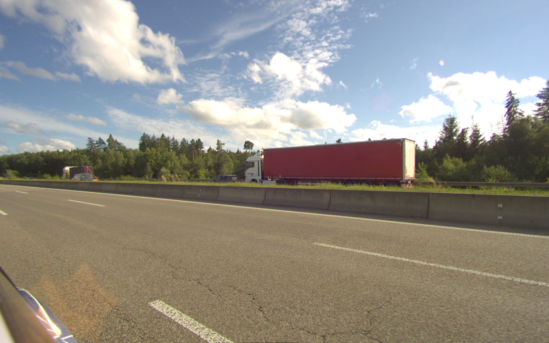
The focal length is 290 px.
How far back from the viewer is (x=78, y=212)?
38.2ft

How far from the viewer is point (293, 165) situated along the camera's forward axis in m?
26.4

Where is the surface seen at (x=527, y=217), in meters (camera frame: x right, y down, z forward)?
(6.66, 1.19, 7.37)

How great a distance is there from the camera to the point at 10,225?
8812mm

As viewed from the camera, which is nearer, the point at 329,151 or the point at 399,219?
the point at 399,219

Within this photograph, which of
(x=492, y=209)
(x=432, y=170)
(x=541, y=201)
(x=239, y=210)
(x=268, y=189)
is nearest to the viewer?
(x=541, y=201)

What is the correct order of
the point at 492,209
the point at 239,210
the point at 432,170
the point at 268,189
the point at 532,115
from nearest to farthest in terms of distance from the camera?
the point at 492,209 < the point at 239,210 < the point at 268,189 < the point at 432,170 < the point at 532,115

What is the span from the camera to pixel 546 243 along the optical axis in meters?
5.66

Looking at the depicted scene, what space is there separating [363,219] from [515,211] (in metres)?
3.87

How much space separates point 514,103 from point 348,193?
287 ft

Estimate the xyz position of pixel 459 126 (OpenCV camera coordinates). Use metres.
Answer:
(45.70, -10.29, 68.87)

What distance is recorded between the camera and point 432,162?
1899 cm

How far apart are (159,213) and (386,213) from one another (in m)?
8.38

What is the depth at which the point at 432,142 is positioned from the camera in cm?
1900

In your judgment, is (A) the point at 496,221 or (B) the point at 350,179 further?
(B) the point at 350,179

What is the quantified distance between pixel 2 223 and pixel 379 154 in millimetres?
20864

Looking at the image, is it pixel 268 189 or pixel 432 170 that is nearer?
pixel 268 189

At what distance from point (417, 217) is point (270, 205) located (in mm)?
6143

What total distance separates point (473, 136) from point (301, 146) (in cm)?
5685

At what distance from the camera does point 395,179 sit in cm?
2056

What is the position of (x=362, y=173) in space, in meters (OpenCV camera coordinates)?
(7.20, 0.19, 22.14)

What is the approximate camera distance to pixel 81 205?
14402mm

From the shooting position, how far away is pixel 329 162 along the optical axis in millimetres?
24012
